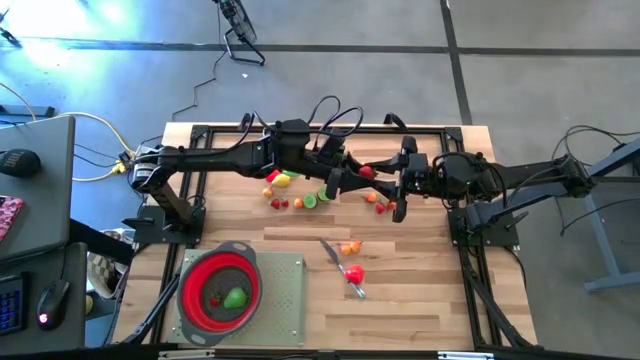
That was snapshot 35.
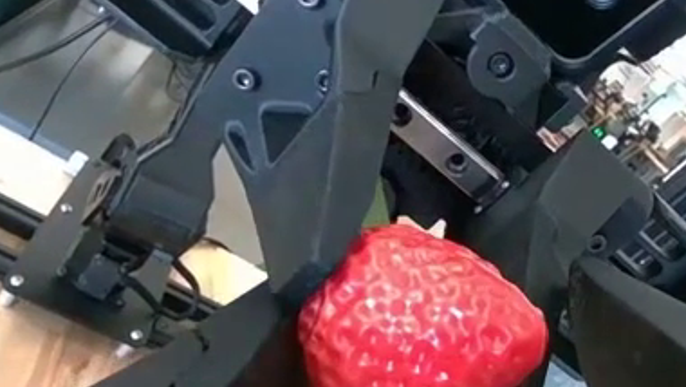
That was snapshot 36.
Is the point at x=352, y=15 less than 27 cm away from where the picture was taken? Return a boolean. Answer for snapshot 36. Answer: True
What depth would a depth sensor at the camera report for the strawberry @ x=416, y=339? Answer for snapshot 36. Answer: 7.5 cm.
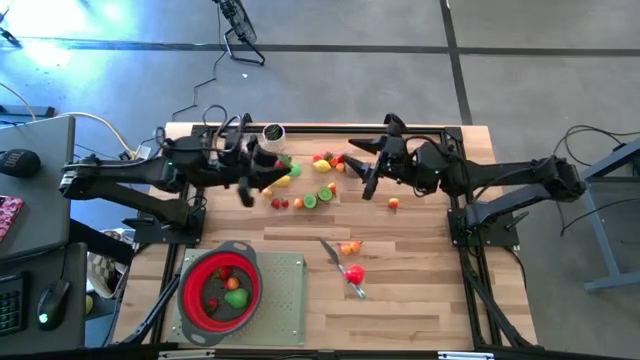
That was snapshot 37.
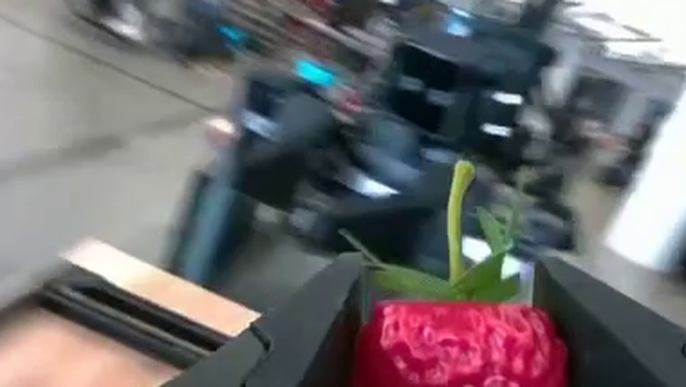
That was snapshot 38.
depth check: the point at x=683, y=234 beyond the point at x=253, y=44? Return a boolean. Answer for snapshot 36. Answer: True
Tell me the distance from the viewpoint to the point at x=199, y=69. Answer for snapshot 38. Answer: 596.1 cm.
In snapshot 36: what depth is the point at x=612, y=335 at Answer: 8.5 cm.
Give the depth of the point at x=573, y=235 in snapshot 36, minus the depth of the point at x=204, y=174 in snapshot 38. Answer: -217.9 cm.
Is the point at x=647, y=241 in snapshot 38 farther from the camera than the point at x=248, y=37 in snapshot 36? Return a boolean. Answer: True
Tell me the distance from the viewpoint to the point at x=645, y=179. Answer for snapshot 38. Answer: 504.0 cm.
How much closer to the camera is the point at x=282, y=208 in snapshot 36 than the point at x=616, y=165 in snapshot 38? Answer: 513.5 cm.
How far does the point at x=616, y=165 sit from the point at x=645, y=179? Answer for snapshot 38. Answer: 29.8 cm.
